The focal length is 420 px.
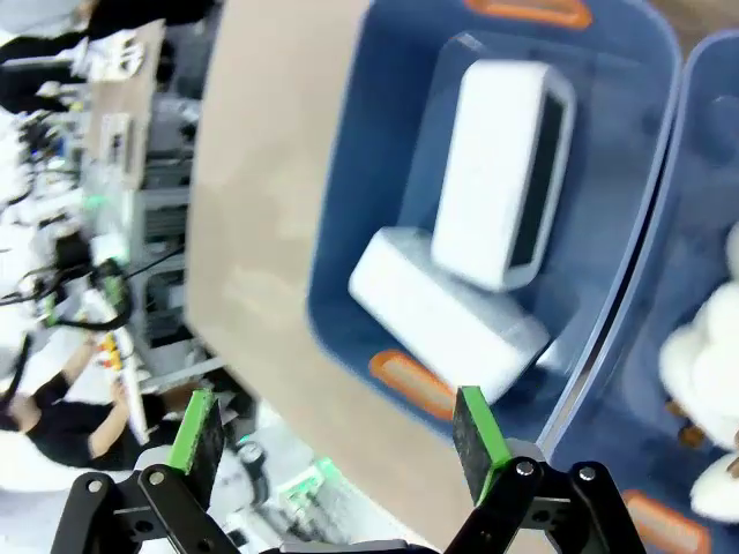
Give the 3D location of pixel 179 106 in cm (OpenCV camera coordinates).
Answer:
(-71.6, -67.0, 136.1)

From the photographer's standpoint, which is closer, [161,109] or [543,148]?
[543,148]

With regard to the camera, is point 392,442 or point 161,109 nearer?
point 392,442

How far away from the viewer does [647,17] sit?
5.55 inches

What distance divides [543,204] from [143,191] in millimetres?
1482

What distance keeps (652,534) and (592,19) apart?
1.011 feet

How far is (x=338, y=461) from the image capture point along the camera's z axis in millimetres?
481

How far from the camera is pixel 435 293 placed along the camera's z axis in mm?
253

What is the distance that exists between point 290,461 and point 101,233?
154.0 cm

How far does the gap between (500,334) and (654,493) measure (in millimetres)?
185

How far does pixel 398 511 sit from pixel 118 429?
5.754 feet

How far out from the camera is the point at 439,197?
32.8 centimetres

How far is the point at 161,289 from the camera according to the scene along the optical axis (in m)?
1.882

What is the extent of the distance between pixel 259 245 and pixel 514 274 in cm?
35.9

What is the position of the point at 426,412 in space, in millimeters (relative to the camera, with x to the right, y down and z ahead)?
(38, 85, 270)

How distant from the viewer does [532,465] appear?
0.316 ft

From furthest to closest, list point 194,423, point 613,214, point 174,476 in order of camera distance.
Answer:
point 613,214, point 194,423, point 174,476

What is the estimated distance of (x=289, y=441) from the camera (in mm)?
754

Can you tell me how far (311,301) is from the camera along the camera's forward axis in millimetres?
319

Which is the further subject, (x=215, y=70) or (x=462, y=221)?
(x=215, y=70)

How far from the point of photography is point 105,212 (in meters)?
1.569

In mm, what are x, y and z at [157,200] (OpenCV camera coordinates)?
(-798, -319, 1411)

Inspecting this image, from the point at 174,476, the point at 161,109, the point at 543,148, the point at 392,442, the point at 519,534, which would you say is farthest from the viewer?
the point at 161,109
